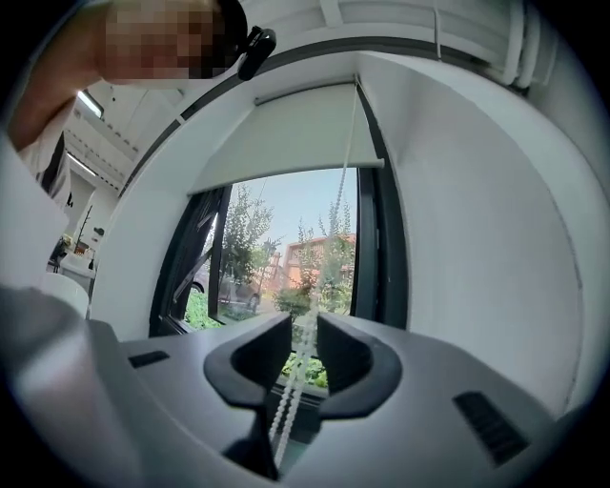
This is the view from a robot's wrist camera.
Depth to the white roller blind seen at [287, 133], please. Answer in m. 0.458 m
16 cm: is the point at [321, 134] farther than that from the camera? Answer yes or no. Yes
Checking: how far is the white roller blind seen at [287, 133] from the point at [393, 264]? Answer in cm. 53.9 cm
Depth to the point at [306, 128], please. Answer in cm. 44.0 cm
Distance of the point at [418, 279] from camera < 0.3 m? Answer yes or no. Yes
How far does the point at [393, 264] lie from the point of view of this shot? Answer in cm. 22.7 cm
